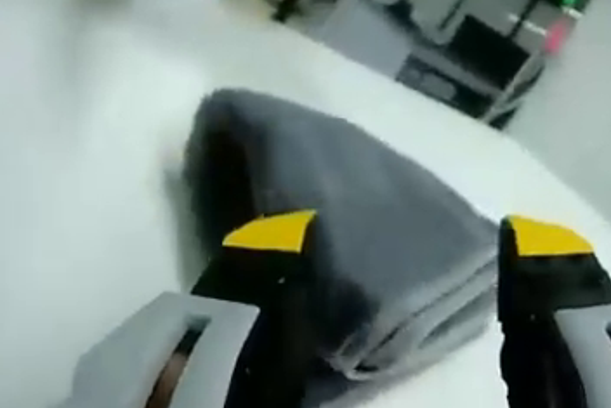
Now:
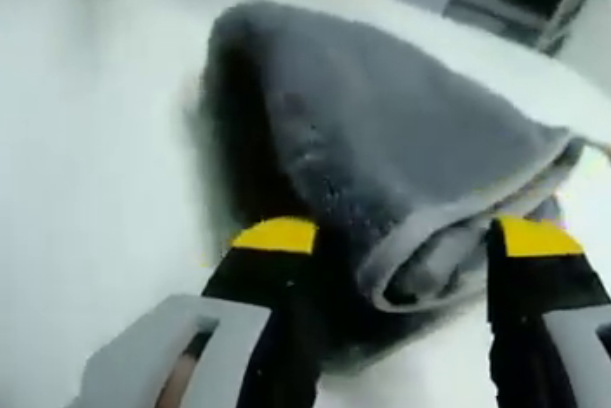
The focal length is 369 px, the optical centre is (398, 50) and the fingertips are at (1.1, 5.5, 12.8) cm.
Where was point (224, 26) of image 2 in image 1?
[211, 107]
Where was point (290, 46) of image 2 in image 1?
[277, 145]
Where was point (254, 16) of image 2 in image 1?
[240, 103]
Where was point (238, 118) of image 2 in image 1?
[220, 198]
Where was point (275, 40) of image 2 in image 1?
[262, 136]
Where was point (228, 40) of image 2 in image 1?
[214, 121]
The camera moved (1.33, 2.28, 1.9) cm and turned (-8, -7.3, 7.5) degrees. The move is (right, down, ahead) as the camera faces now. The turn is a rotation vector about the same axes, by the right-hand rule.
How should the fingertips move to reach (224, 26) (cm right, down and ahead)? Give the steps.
Same point in image 1: (211, 107)
Lens distortion: too large to triangulate
Estimated depth ~ 16.2 cm
Right of the camera ~ -8.3 cm
Down from the camera ~ -1.1 cm
Offset = (right, down, depth) - fingertips = (-8.3, -1.1, 16.2) - (1.1, 5.5, 12.8) = (-9.4, -6.6, 3.4) cm
Between the fingers? no
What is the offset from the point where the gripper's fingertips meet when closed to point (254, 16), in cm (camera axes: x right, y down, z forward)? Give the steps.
Same point in image 1: (240, 103)
Lens distortion: noticeable, but triangulation still works here
Corrected for the turn = (240, 103) rotated by (8, 7.3, -7.5) degrees = (299, 66)
Disparity in y = 66 - 16 = 50 px
Pixels from centre = 66 - 50 = 16 px
Depth = (focal length * move down - pixels from centre * move ahead) / disparity = (369 * 2.28 - 16 * 1.9) / 50 = (841.32 - 30.4) / 50 = 810.92 / 50 = 16.2 cm
Right of the camera ~ -6.7 cm
Down from the camera ~ -1.6 cm
Offset = (right, down, depth) - fingertips = (-6.7, -1.6, 16.2) - (1.1, 5.5, 12.8) = (-7.8, -7.1, 3.4) cm
Between the fingers? no
